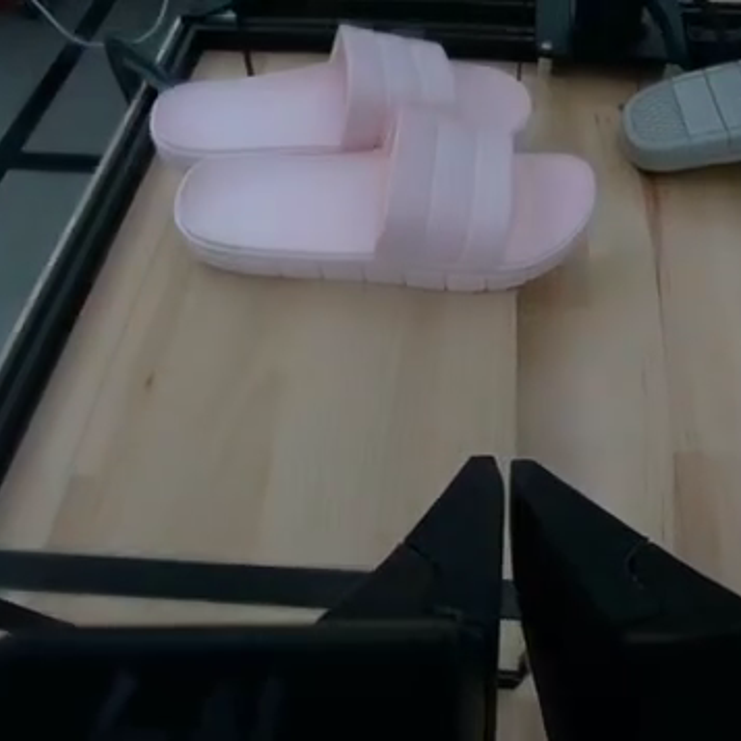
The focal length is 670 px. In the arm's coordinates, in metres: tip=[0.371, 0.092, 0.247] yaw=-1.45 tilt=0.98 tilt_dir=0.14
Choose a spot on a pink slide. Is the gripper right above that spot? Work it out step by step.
Pink slide: at (318, 106)
Where the gripper would land: (486, 737)
Offset right in the picture ≈ -0.097 m
Offset up in the picture ≈ 0.352 m
Picture right, in the arm's axes = (cos(yaw), sin(yaw)) = (cos(-1.45), sin(-1.45)) = (0.121, -0.993)
Picture up, in the arm's axes = (-sin(yaw), cos(yaw)) = (0.993, 0.121)
Move = offset right × picture right + offset up × picture up = -0.097 × (0.121, -0.993) + 0.352 × (0.993, 0.121) = (0.338, 0.139) m
Target = tip + move = (0.371, 0.092) + (0.338, 0.139) = (0.709, 0.231) m
Length of the move = √(0.338² + 0.139²) = 0.365 m
Lined up (within 0.02 m)? 0.365 ≥ 0.02, so no
